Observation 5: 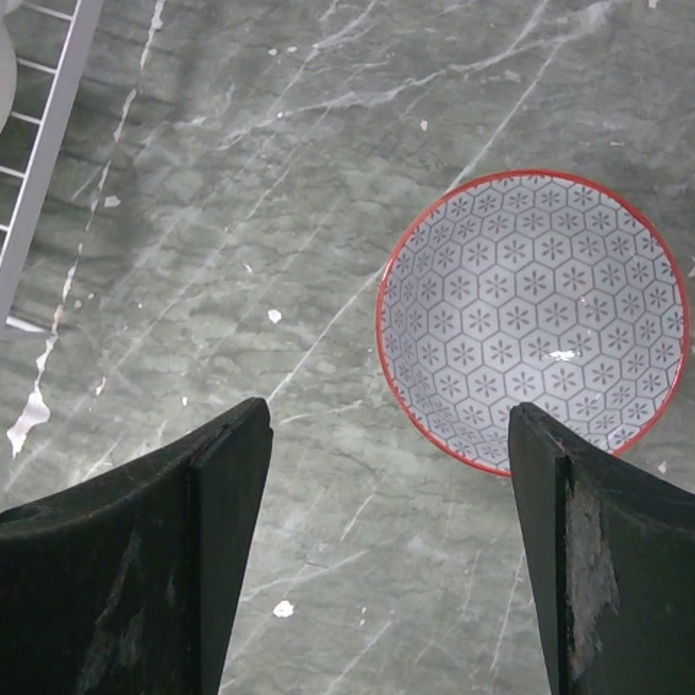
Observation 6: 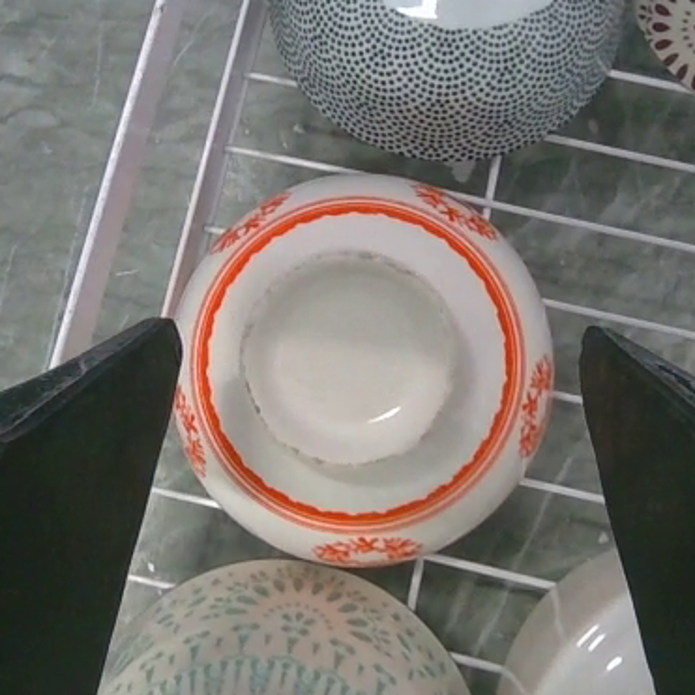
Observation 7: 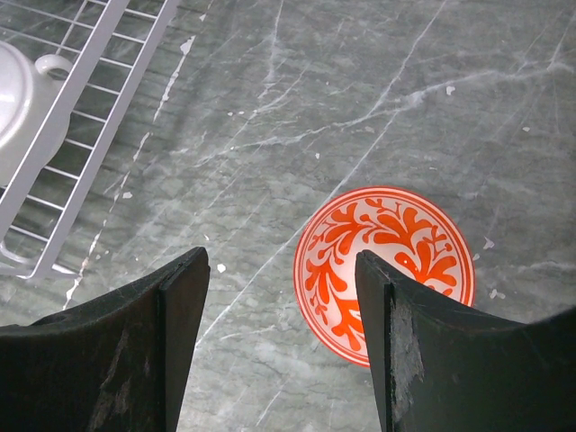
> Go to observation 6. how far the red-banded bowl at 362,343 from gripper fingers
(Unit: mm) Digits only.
15
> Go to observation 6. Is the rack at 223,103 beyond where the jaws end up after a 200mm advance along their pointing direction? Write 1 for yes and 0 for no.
0
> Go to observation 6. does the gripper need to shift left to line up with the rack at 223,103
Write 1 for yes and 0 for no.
1
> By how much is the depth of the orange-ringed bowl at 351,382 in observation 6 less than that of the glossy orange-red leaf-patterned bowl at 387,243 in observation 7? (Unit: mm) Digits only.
107
